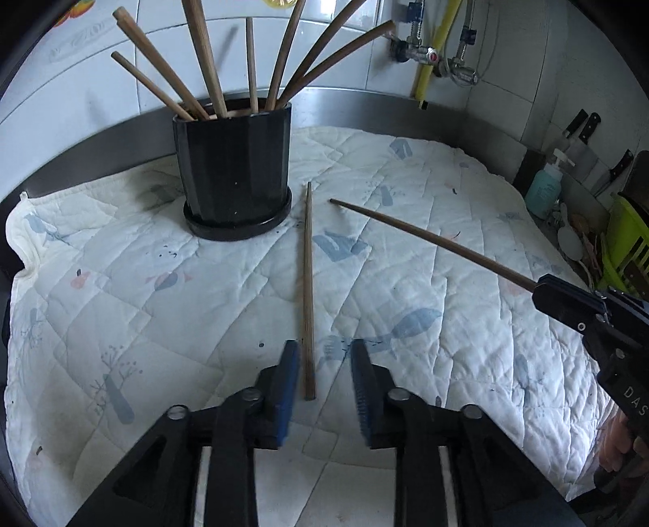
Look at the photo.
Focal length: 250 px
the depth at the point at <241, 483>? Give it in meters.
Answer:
approximately 0.044 m
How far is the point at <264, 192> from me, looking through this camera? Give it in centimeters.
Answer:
approximately 19.9 cm
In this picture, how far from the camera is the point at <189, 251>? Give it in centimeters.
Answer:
approximately 19.8 cm
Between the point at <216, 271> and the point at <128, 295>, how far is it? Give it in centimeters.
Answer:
approximately 8.2 cm
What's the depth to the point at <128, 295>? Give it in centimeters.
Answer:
approximately 15.9 cm
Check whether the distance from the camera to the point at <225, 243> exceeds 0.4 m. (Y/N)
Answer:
N
